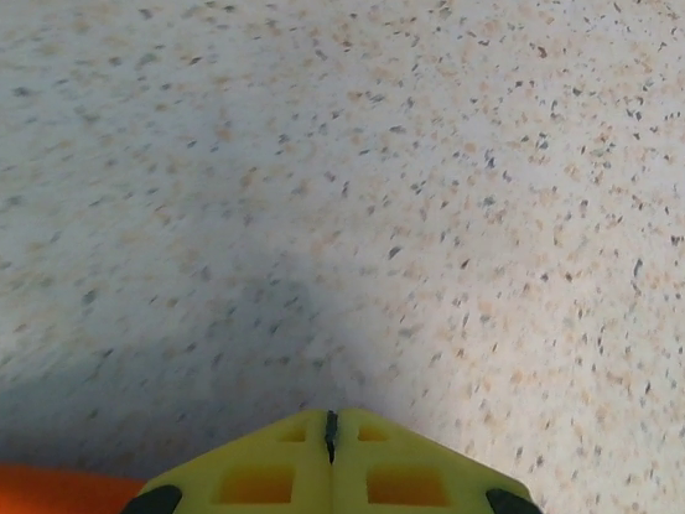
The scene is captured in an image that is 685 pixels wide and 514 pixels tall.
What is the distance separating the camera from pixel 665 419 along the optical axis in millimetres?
162

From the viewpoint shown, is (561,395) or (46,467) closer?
(46,467)

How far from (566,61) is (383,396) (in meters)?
0.133

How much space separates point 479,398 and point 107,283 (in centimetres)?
11.9

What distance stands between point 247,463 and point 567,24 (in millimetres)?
182

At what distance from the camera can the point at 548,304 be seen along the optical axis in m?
0.160

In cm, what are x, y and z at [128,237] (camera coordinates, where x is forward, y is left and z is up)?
(14.1, 6.4, 0.6)

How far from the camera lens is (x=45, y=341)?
13.4 cm

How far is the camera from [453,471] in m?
0.067

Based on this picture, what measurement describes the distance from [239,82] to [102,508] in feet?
0.414

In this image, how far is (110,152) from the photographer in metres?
0.143

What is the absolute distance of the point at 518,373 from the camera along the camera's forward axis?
156 millimetres

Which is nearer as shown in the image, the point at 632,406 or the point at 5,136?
the point at 5,136

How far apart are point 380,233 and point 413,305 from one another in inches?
0.98

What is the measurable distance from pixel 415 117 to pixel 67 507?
14.9cm

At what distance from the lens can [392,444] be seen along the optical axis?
0.247ft

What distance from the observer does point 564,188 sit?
166 mm

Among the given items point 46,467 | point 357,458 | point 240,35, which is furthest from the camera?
point 240,35

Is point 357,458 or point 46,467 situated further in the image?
point 46,467

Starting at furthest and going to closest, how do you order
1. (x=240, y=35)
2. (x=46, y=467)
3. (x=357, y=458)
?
(x=240, y=35), (x=46, y=467), (x=357, y=458)

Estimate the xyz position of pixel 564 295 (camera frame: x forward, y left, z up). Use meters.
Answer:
(0.162, -0.073, -0.013)

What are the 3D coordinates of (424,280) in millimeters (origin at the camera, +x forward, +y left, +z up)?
(154, -26, -7)

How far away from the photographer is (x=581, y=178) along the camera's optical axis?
0.551 feet
